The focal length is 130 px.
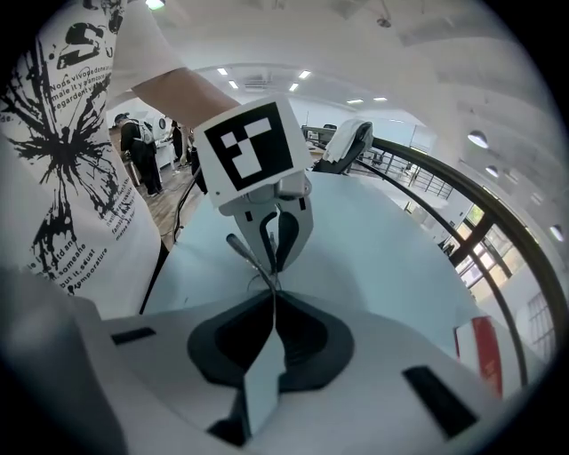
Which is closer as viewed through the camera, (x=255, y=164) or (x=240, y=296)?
(x=255, y=164)

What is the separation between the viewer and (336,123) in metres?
4.343

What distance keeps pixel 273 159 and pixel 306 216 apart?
0.277 ft

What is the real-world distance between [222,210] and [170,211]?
218.8cm

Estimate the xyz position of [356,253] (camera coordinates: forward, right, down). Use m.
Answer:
(0.272, 0.176, 0.063)

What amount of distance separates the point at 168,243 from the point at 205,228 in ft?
4.635

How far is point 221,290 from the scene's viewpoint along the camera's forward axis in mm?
191

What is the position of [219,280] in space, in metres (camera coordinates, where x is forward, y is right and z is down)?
(0.204, -0.098, 0.091)

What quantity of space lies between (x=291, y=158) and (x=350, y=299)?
23.1 cm

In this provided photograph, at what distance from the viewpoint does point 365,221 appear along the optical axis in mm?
373

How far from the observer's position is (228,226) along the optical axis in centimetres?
31.0

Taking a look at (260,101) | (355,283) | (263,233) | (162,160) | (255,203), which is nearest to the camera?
(260,101)

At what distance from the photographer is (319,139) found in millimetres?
2618

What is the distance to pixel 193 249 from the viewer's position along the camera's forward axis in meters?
0.246

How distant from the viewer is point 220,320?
0.060 meters

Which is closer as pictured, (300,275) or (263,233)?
(263,233)

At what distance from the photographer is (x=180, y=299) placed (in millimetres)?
165
